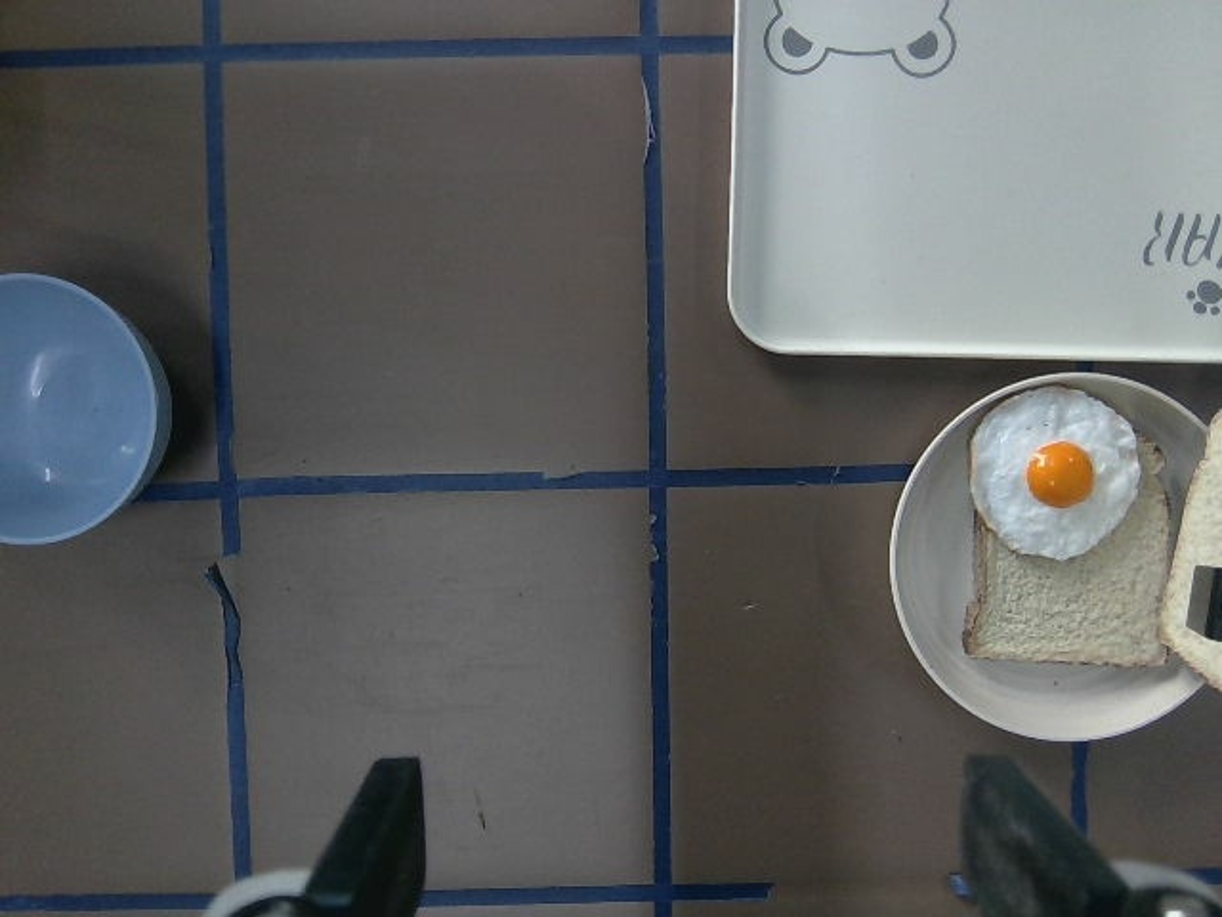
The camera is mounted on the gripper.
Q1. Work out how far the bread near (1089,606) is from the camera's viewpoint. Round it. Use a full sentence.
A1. The bread near (1089,606) has a depth from the camera of 48 centimeters.

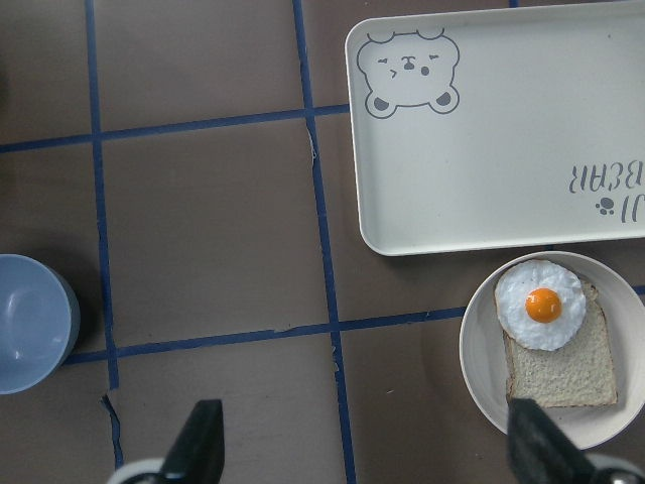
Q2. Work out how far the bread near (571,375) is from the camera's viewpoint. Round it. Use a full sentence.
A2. The bread near (571,375) has a depth from the camera of 47 centimeters.

